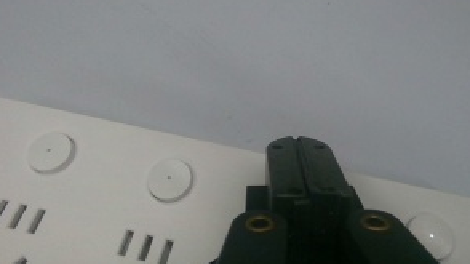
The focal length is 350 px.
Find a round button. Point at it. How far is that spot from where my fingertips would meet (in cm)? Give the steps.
Where the fingertips would meet: at (284, 172), depth ≈ 11.2 cm
Round button: at (171, 176), depth ≈ 11.1 cm
Forward = object depth - fingertip depth = 11.1 - 11.2 = -0.1 cm
Right of the fingertips ≈ -3.6 cm
Down from the fingertips ≈ 0.1 cm
Total distance = sqrt(forward^2 + right^2 + down^2) = sqrt((-0.1)^2 + (-3.6)^2 + 0.1^2) = 3.6 cm
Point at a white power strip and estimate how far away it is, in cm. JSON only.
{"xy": [72, 200], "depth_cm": 10.8}
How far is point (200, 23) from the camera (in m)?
0.182
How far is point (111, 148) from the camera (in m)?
0.116
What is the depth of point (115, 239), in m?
0.103
